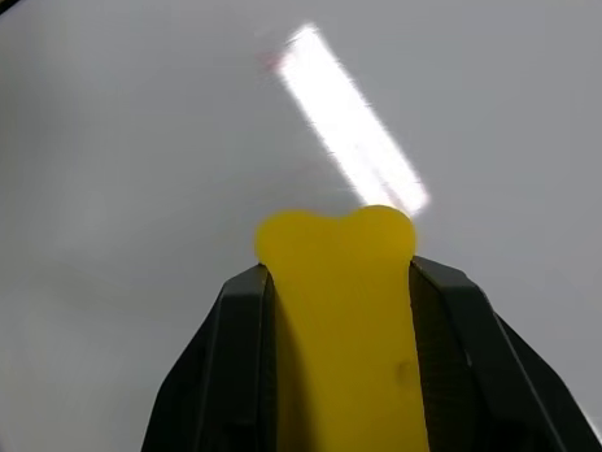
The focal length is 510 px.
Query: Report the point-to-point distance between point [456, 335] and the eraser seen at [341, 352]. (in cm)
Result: about 2.5 centimeters
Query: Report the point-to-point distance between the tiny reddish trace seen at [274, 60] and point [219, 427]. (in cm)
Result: about 10.3 centimeters
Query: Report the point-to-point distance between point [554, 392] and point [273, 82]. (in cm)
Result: about 10.0 centimeters
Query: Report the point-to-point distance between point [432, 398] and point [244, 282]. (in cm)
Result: about 3.6 centimeters
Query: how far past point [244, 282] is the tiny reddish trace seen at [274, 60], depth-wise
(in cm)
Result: about 4.7 centimeters
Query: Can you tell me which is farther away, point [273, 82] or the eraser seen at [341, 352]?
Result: point [273, 82]
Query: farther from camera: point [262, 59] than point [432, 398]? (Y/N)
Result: Y
